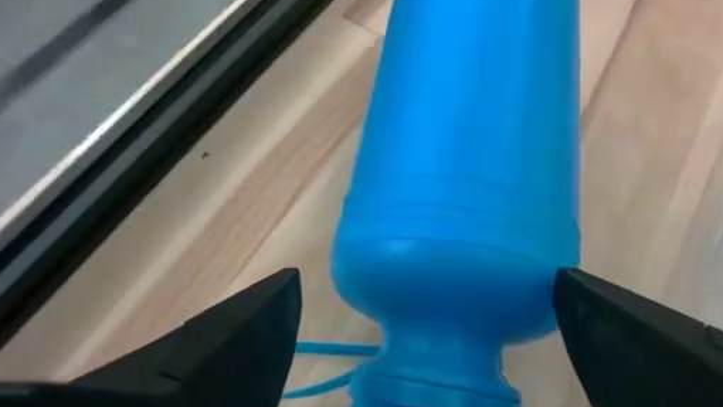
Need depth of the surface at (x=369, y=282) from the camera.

11.4 centimeters.

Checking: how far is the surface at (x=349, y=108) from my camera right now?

20.4 centimeters.

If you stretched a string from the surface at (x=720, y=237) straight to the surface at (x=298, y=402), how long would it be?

17.8 centimeters.

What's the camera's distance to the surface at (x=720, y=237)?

17.7 centimeters.

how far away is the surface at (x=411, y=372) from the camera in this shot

10.6 centimeters.

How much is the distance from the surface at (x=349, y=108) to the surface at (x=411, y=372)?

12.9 centimeters.

